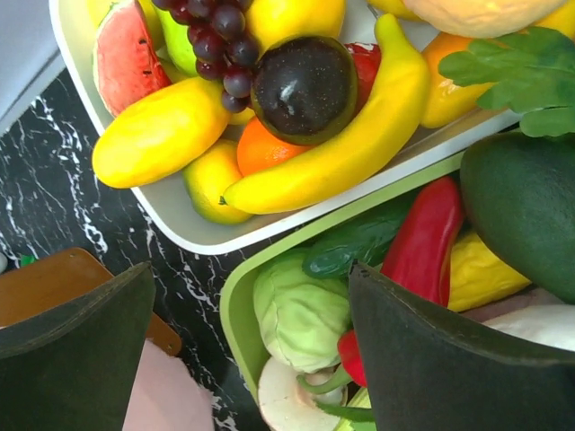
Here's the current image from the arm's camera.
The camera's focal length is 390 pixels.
The Euclidean distance from the gripper fingertips to the green tray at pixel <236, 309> is 7.4 inches.
The Euclidean distance from the gripper fingertips to the glossy dark round toy fruit is 4.8 inches.
The Euclidean distance from the gripper fingertips to the red pepper at pixel <417, 260> is 5.0 inches.
